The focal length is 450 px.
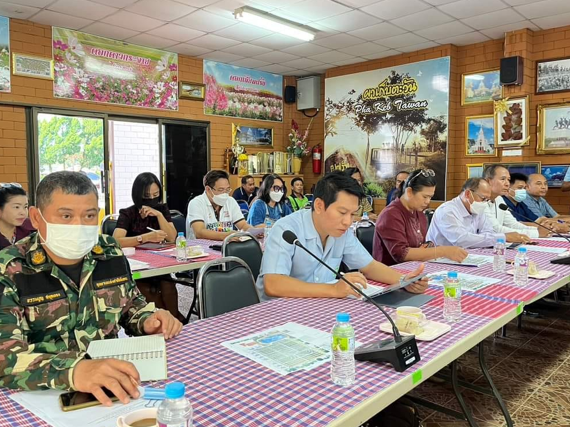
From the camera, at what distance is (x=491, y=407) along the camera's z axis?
8.46 ft

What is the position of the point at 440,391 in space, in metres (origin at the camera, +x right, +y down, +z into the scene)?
(0.95, 1.08, 2.77)

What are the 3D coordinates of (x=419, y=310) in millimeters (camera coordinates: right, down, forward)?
(514, 372, 1736)

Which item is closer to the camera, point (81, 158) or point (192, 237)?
point (192, 237)

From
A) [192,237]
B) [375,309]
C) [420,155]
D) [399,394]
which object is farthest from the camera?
[420,155]

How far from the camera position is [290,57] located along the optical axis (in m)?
7.38

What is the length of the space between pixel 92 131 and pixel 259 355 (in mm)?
5722

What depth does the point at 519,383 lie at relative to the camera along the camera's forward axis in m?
2.87

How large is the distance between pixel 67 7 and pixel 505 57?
564 cm

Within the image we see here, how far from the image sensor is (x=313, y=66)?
8039 mm

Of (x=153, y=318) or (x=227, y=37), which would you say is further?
(x=227, y=37)

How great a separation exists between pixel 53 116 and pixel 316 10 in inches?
142

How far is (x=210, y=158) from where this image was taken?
7623 millimetres

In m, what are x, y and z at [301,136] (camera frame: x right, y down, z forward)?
(0.32, -1.53, 8.93)

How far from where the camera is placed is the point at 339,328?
1264 millimetres

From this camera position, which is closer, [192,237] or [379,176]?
[192,237]

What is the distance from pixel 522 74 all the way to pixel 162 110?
5.16 meters

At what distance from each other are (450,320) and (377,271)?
705 mm

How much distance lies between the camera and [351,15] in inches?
218

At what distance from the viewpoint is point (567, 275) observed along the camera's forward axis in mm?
2644

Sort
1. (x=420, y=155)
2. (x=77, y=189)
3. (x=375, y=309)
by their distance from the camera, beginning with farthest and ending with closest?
(x=420, y=155) → (x=375, y=309) → (x=77, y=189)

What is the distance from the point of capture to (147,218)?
394 cm

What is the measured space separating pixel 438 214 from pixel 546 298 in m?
1.63
